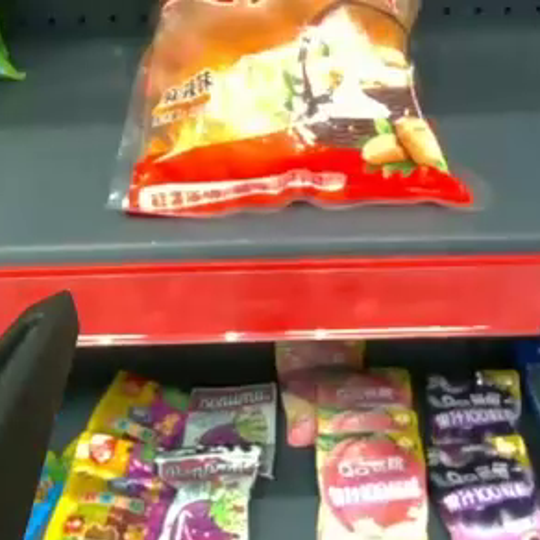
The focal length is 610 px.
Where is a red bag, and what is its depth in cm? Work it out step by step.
Position in the image: (298, 110)
Edges: (130, 109), (420, 109)
Apparent span = 420 − 130 = 290 px
Actual span ≈ 15.3 cm
Distance from the camera = focal length × actual span / apparent span = 610 × 15.3 / 290 = 32.2 cm
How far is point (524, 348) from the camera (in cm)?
73.5
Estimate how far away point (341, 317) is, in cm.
29.6
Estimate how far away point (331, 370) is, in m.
0.742
